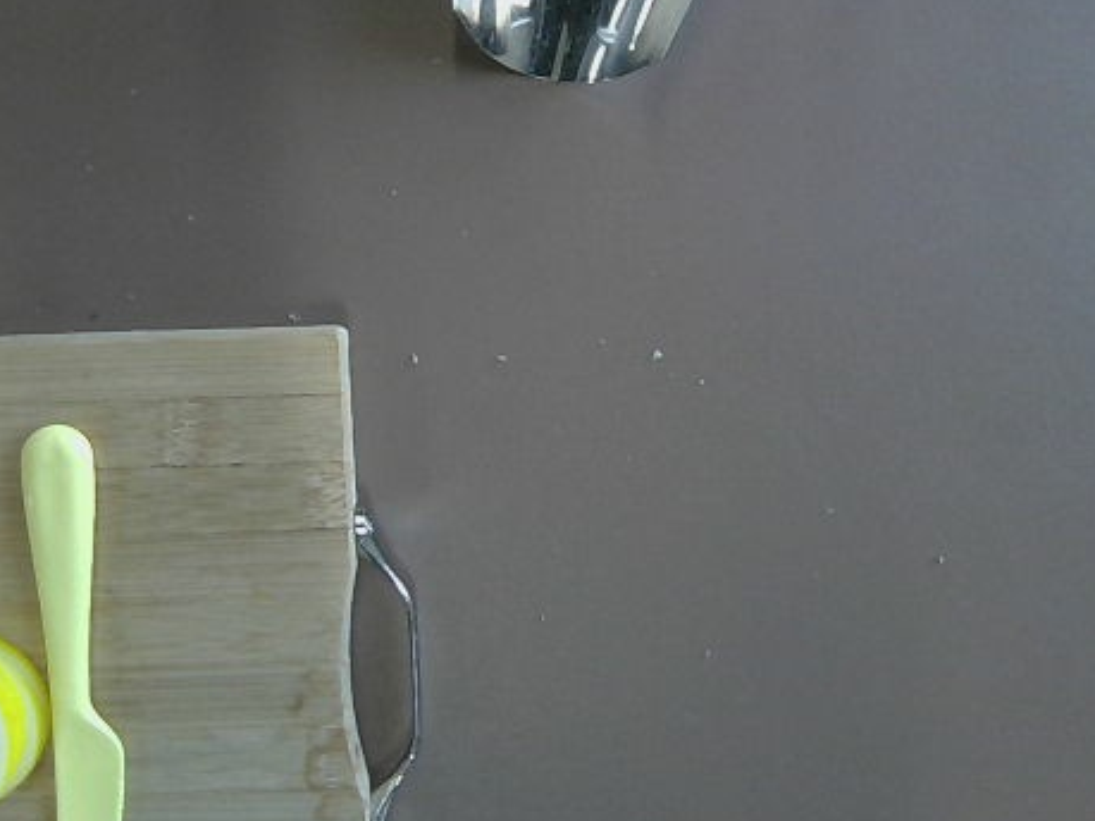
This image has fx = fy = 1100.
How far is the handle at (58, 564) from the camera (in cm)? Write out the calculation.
Physical size ≈ 9.4 cm
Edges: (58, 426), (58, 707)
Size in pixels = 707 - 426 = 281 px
Distance = focal length × physical size / size in pixels = 1100 × 9.4 / 281 = 36.8 cm
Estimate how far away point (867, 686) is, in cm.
38.3
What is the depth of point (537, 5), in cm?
34.5
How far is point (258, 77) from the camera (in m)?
0.357
